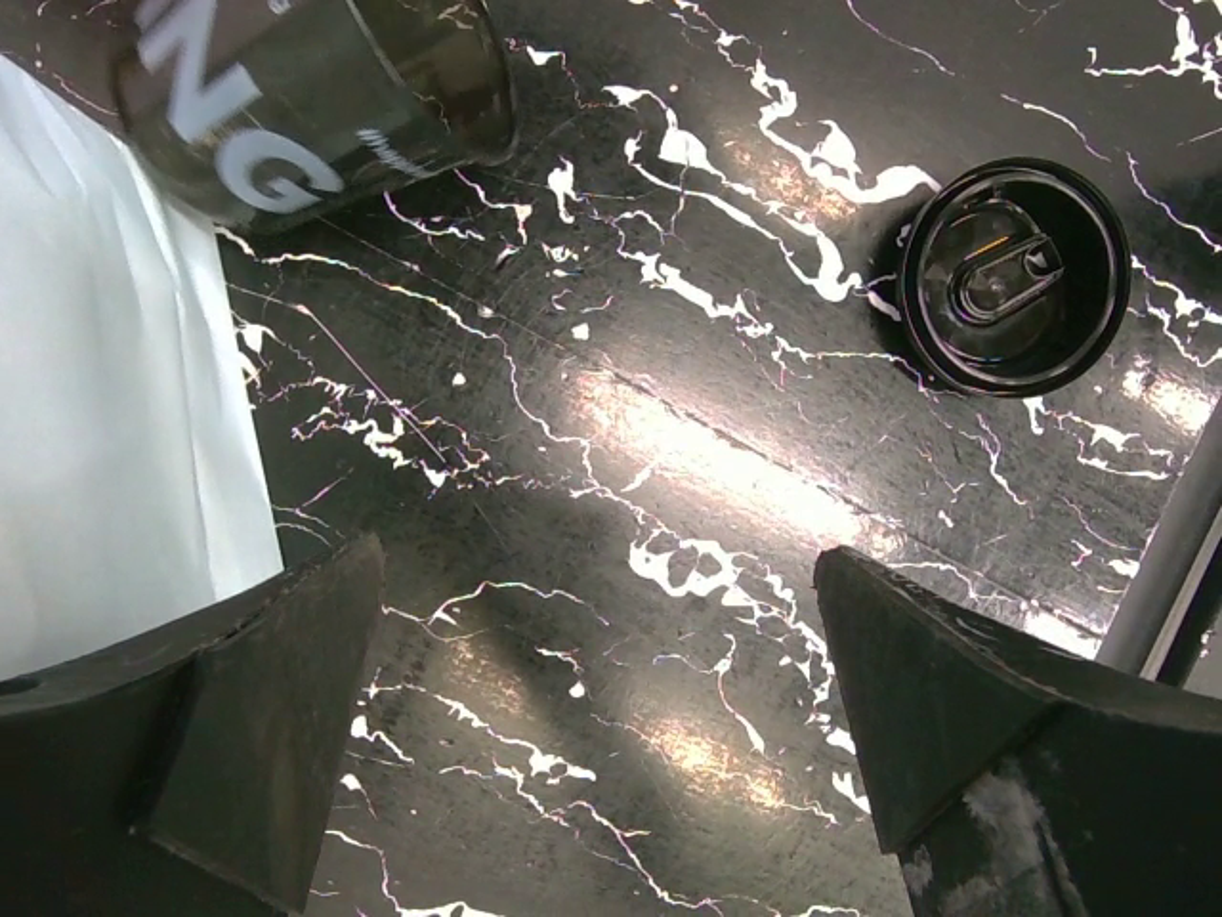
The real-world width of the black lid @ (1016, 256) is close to 9 cm.
